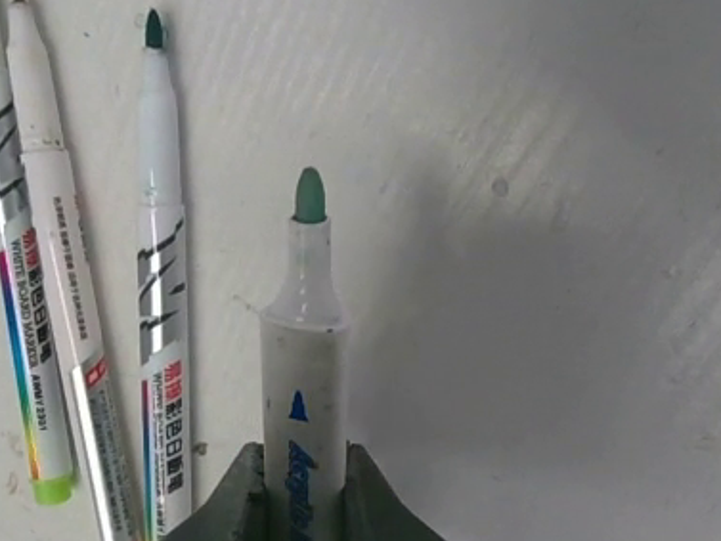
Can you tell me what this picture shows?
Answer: A gripper holds an uncapped marker with a green tip above a pale, scuffed surface, with more markers lying on the left.
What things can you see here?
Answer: Several markers, gripper fingers and a pale surface
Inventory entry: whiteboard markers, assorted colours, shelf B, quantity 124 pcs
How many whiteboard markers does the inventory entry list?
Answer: 124 pcs
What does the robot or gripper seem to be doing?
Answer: It seems to be picking up or holding a marker.
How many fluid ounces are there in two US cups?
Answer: 16 US fluid ounces
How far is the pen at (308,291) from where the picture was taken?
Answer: approx. 110 millimetres
